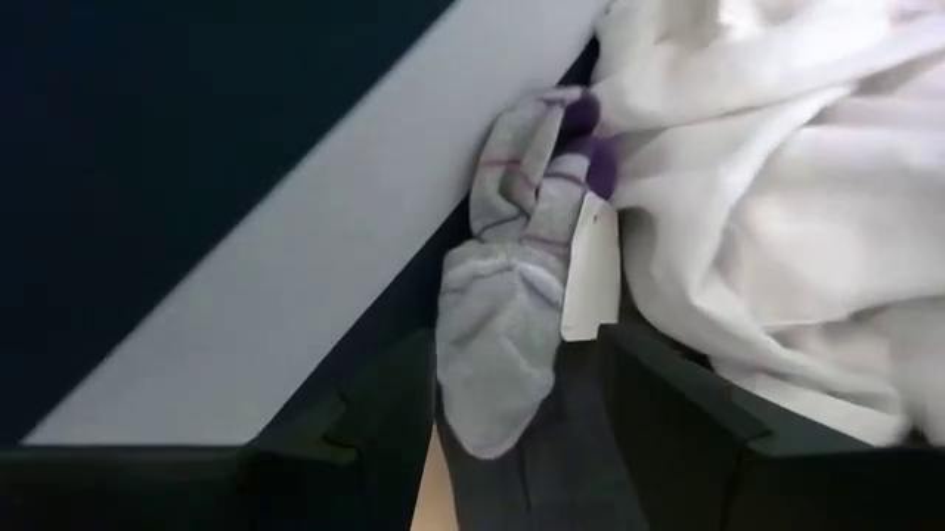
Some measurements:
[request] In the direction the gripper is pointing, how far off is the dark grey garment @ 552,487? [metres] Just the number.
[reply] 0.036
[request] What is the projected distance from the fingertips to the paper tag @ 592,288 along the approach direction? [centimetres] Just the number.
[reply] 5.6
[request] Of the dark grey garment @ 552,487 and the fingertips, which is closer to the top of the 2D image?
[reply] the fingertips
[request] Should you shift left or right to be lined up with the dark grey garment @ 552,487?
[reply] right
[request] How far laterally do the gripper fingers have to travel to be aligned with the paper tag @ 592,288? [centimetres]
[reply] right 3.0
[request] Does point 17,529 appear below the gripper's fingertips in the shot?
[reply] yes
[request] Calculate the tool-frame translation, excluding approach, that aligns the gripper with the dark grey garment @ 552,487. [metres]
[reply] right 0.017 and down 0.075
